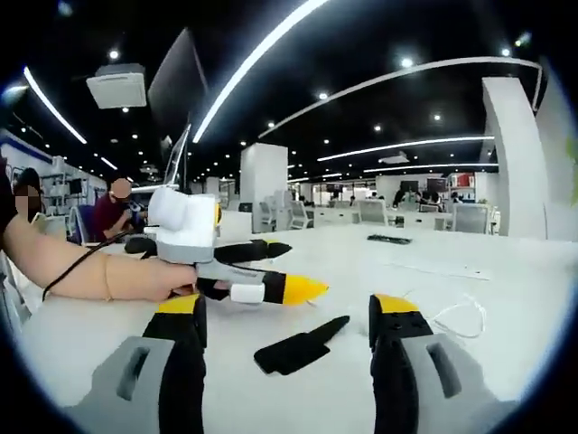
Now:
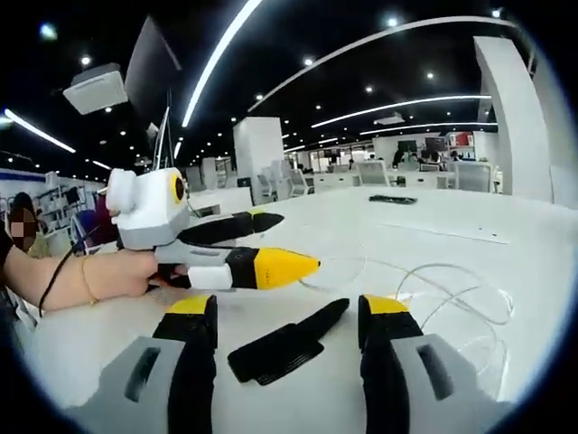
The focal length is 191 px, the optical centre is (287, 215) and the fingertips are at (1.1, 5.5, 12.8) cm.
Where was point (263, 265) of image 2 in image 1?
[289, 287]
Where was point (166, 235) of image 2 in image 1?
[208, 255]
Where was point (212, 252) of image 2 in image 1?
[249, 273]
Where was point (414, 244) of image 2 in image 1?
[404, 280]
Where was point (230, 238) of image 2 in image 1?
[246, 260]
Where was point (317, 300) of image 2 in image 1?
[322, 316]
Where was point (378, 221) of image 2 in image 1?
[375, 259]
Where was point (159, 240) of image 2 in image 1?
[200, 258]
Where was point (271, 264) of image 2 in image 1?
[294, 286]
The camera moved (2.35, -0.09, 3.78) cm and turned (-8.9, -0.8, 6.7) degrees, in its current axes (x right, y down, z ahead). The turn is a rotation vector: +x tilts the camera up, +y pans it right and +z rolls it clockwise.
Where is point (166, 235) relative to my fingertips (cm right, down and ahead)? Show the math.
In image 1: (208, 255)
Lens distortion: too large to triangulate
Estimated depth ≈ 13.9 cm
Right of the camera ≈ -10.3 cm
Down from the camera ≈ 1.7 cm
From the fingertips = (right, down, depth) − fingertips = (-10.3, 1.7, 13.9) − (1.1, 5.5, 12.8) = (-11.4, -3.8, 1.1) cm
Between the fingers? no
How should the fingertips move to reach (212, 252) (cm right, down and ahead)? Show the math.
In image 1: (249, 273)
Lens distortion: too large to triangulate
Estimated depth ≈ 13.8 cm
Right of the camera ≈ -5.8 cm
Down from the camera ≈ 2.8 cm
From the fingertips = (right, down, depth) − fingertips = (-5.8, 2.8, 13.8) − (1.1, 5.5, 12.8) = (-6.9, -2.7, 1.0) cm
Between the fingers? no
